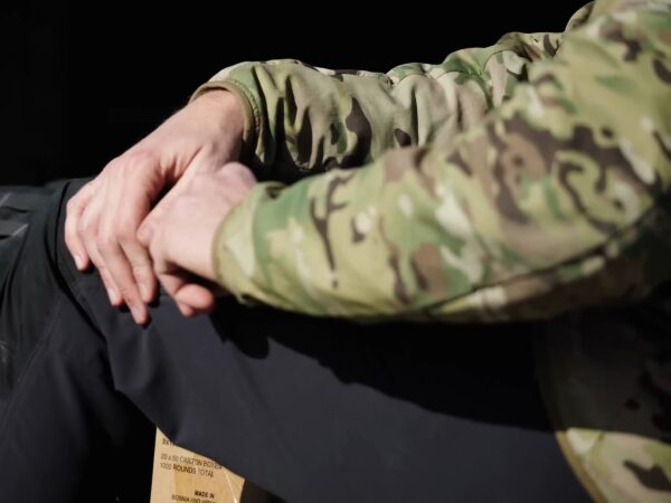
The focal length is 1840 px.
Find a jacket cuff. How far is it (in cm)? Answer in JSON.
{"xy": [245, 108], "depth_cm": 143.0}
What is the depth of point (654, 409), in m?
1.21
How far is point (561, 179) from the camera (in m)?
1.11
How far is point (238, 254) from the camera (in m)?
1.21
